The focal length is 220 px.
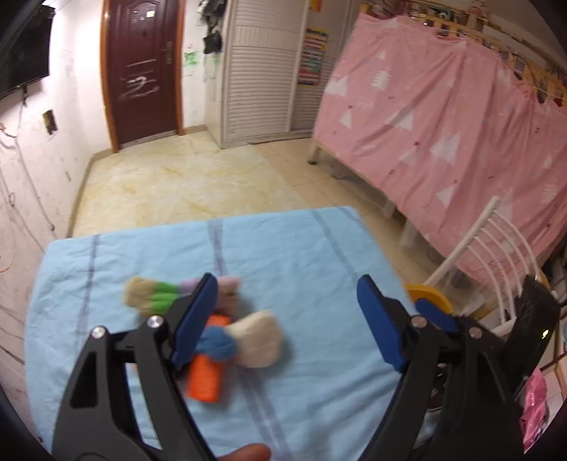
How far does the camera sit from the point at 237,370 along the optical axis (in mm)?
177

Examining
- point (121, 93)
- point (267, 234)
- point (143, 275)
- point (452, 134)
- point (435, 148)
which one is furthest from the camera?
point (121, 93)

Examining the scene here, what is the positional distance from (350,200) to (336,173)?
12.80 inches

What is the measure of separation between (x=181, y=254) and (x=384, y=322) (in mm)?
258

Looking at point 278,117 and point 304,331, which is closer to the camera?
point 304,331

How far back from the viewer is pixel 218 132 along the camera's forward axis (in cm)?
195.0

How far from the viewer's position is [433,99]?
37.76 inches

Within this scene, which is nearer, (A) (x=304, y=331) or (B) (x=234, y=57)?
(A) (x=304, y=331)

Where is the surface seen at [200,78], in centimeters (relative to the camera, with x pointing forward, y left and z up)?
(183.5, 93.3, 157.4)

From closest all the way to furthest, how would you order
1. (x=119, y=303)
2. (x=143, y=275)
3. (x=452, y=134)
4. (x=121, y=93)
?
(x=119, y=303) < (x=143, y=275) < (x=452, y=134) < (x=121, y=93)

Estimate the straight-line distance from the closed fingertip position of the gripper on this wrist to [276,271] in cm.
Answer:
14.4

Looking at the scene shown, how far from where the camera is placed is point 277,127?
219.8cm

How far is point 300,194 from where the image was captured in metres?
1.652

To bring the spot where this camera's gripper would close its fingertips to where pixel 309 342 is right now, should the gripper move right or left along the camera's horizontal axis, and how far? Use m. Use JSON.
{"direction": "right", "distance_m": 0.025}

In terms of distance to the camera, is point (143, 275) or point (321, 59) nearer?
point (143, 275)

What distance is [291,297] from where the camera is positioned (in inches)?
9.81

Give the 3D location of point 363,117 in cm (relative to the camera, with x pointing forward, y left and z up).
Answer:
(138.0, -55.7, 76.9)

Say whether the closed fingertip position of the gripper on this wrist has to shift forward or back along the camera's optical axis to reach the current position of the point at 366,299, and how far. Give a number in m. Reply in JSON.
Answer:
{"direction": "back", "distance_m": 0.032}

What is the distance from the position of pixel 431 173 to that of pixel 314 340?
131.0 cm

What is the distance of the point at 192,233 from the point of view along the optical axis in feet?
0.950

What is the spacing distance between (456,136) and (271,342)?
4.635 feet

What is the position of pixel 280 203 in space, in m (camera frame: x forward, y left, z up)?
(1.542, 0.047, 0.150)

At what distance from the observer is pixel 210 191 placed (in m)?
1.532

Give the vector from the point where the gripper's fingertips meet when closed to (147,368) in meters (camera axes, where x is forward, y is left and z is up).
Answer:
(-0.084, 0.043, -0.010)

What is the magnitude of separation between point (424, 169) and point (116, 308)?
1.491 m

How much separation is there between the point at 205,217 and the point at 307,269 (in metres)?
1.201

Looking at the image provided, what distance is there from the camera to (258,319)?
0.599ft
